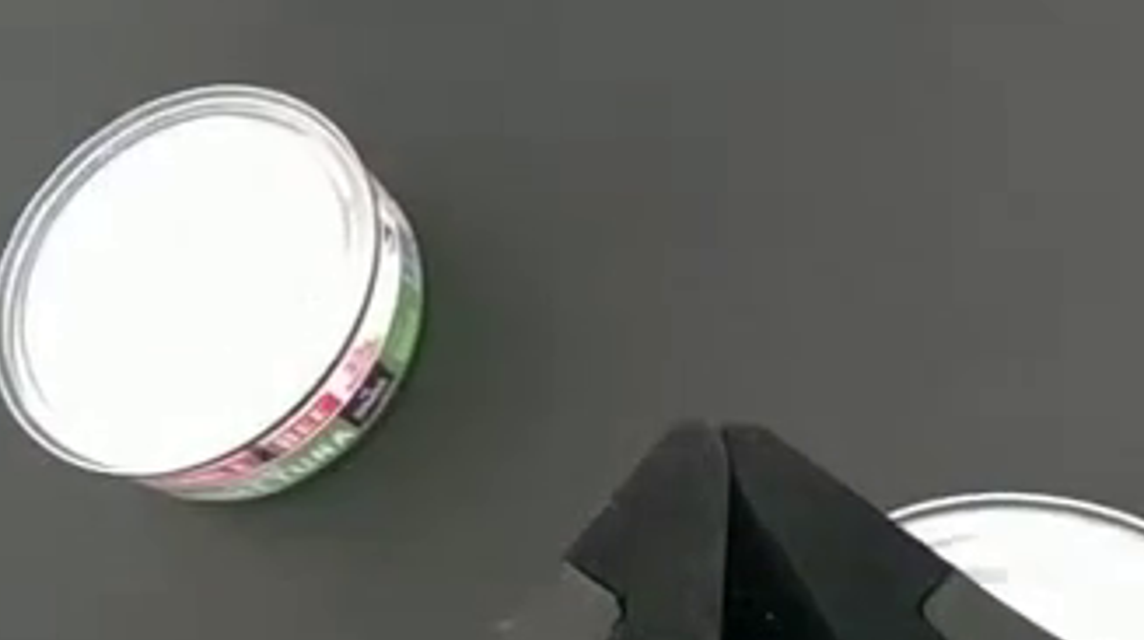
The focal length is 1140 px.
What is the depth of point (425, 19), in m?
0.286
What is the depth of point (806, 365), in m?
0.231
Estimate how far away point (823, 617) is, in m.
0.069
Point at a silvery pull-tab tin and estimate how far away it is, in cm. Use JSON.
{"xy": [208, 278], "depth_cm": 22.8}
